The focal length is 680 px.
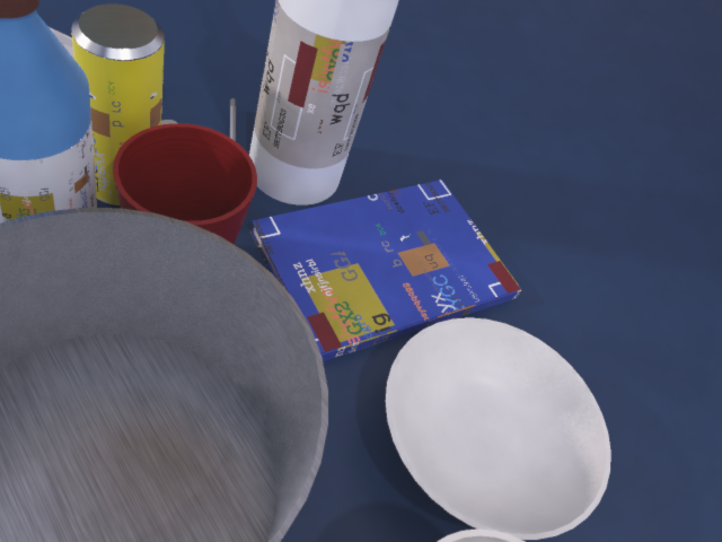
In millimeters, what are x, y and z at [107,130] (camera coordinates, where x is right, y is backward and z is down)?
(-161, -430, -89)

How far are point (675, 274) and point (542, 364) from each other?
0.207 meters

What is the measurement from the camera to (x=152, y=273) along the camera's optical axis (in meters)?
0.380

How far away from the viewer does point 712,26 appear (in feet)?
3.013

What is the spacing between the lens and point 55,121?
1.093ft

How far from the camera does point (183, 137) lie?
0.424 metres

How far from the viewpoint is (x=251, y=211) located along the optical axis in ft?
1.702

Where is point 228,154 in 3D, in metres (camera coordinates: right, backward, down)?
(-0.083, -0.426, -0.073)

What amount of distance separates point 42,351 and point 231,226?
0.138 meters

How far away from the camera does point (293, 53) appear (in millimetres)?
436

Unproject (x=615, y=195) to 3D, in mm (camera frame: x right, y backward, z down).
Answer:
(235, -645, -69)

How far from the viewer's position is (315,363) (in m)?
0.321

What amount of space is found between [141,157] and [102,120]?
0.127 feet

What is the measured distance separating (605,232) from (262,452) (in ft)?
1.214

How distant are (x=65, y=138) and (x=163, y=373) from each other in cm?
15.1

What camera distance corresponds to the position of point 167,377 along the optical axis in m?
0.415

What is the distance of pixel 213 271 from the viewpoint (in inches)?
14.41

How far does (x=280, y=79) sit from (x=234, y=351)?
0.185 m
